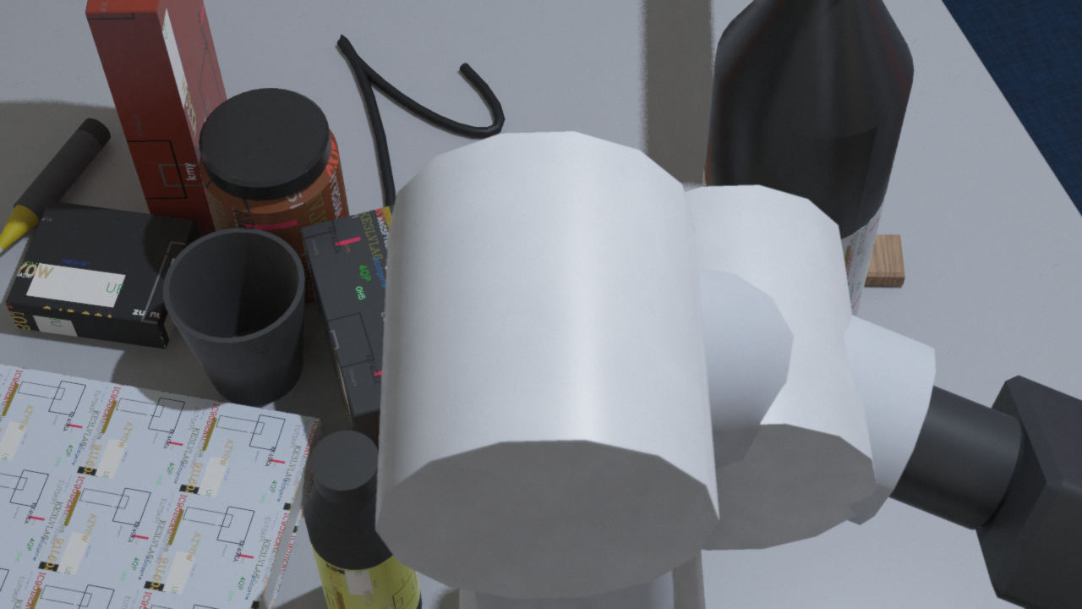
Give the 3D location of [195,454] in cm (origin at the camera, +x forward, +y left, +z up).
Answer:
(89.6, 17.9, -7.8)

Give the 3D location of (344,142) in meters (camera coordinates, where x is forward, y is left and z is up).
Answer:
(1.050, 0.120, 0.098)

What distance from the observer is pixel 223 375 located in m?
0.910

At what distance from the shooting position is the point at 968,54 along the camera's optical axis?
108.4cm

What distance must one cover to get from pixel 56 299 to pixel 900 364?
0.496 m

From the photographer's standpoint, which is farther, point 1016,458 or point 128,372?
point 128,372

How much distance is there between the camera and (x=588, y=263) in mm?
509

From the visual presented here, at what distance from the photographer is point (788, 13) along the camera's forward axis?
0.726m

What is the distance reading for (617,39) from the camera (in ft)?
3.594

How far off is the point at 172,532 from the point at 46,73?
36.0 centimetres

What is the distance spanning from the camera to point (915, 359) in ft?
2.215

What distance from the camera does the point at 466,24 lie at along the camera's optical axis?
3.624 feet

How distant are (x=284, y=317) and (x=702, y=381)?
1.305ft

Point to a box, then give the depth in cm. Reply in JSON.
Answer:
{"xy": [99, 274], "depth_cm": 96.2}

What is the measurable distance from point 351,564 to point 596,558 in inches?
10.81

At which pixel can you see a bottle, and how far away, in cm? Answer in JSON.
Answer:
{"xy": [351, 529], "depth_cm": 76.7}

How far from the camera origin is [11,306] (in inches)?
37.61

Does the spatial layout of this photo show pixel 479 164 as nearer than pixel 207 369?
Yes

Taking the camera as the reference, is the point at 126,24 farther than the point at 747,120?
Yes
